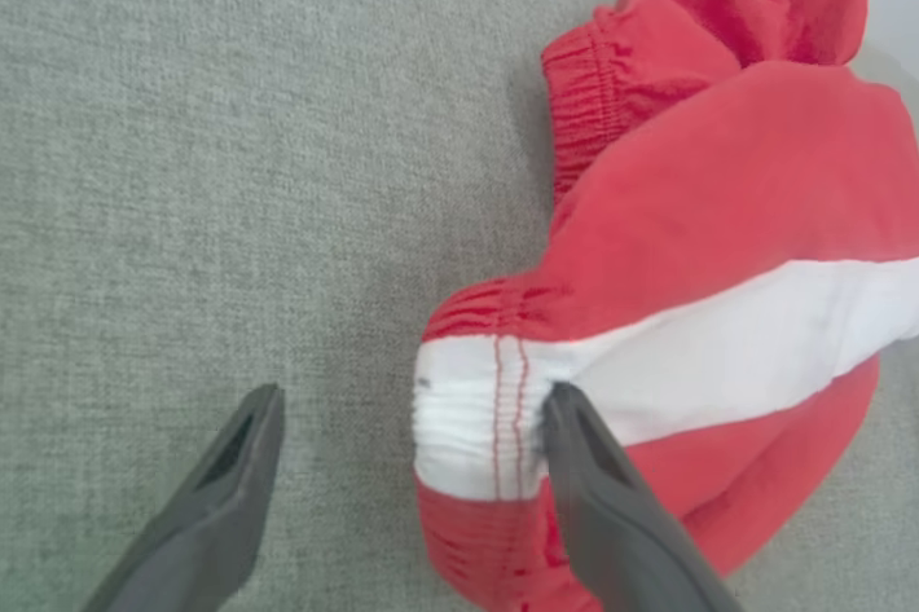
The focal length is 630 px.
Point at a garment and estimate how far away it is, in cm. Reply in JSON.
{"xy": [751, 252], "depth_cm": 15.1}
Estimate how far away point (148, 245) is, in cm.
12.0
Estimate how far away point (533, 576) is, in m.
0.108
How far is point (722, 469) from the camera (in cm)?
14.1
